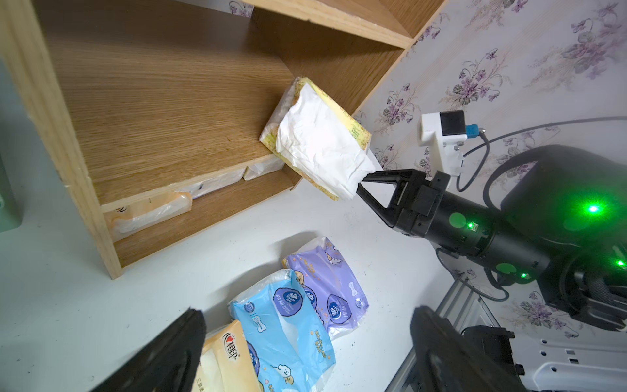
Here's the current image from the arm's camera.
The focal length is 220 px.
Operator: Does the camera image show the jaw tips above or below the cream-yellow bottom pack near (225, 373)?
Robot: above
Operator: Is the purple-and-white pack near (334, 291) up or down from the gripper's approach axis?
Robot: down
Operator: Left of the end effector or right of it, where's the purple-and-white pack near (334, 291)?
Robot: right
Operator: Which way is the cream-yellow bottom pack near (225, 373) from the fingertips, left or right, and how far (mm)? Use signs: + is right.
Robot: -92
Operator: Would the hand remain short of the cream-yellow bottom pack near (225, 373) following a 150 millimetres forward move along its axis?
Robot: no
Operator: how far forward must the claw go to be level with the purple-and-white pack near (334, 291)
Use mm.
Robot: 189
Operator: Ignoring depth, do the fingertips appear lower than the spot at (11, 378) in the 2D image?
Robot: no
